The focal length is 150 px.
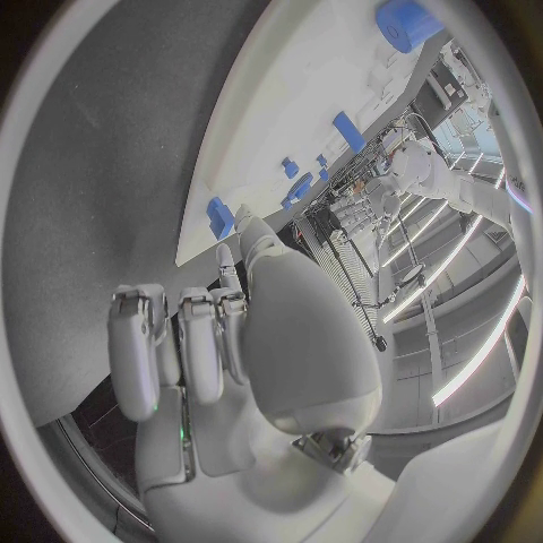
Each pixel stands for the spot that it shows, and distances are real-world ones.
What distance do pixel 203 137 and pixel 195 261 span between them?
0.179 m

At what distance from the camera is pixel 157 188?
80mm

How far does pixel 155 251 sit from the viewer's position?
0.126 metres

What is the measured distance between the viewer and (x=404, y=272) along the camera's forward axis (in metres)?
3.414

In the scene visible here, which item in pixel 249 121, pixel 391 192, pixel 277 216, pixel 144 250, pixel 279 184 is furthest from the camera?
pixel 277 216

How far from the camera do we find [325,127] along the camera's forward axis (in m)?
0.126

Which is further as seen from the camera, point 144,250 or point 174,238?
point 174,238

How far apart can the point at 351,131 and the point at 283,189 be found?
14.9 centimetres

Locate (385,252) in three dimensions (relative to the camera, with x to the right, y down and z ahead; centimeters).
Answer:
(375.7, -46.1, 396.8)

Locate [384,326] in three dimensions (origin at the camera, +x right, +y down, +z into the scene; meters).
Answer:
(2.213, 0.837, 2.305)

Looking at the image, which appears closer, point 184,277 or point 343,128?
point 343,128

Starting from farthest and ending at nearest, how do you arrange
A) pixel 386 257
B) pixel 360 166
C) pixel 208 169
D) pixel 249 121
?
1. pixel 386 257
2. pixel 360 166
3. pixel 208 169
4. pixel 249 121

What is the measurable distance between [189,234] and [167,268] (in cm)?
5.8

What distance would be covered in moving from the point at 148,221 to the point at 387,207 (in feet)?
1.469

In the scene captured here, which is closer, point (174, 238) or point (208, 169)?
point (208, 169)

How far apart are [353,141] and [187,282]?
0.311 metres

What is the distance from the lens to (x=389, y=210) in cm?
29.0

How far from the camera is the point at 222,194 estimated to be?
0.135m

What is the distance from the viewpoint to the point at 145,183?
0.227ft

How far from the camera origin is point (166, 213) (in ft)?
0.343

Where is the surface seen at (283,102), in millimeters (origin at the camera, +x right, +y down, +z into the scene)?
(10, -79, 69)

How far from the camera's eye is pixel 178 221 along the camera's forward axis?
12.4 cm

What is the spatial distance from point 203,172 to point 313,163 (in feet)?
0.754
